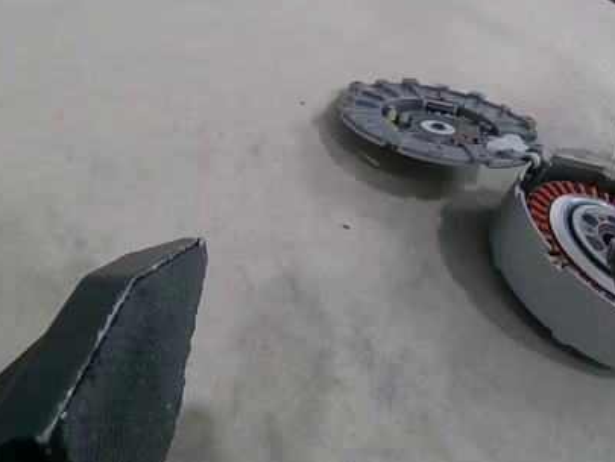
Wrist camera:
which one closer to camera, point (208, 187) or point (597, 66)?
point (208, 187)
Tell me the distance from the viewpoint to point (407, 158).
235 mm
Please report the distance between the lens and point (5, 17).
223 mm
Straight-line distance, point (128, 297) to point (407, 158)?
175 mm
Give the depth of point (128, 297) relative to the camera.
75 mm
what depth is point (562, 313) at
179 mm
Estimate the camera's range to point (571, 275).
172 mm
